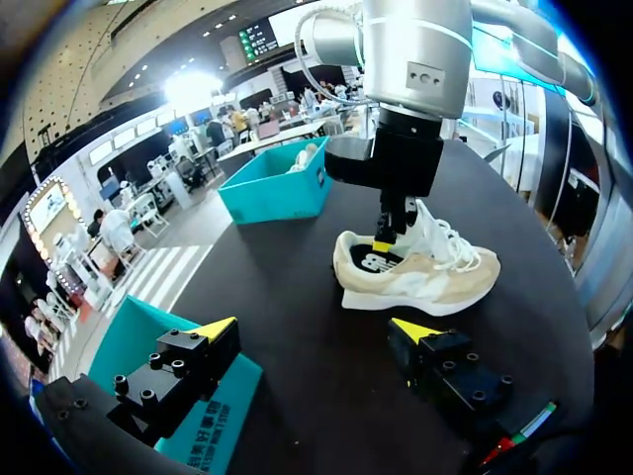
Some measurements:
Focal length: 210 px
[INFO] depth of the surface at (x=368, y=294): 0.299 metres.
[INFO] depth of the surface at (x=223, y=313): 0.398 metres.
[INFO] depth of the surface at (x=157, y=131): 4.183 metres.
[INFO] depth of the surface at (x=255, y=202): 0.589 metres.
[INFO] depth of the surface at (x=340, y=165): 0.191 metres.
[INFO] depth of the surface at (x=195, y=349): 0.058 metres.
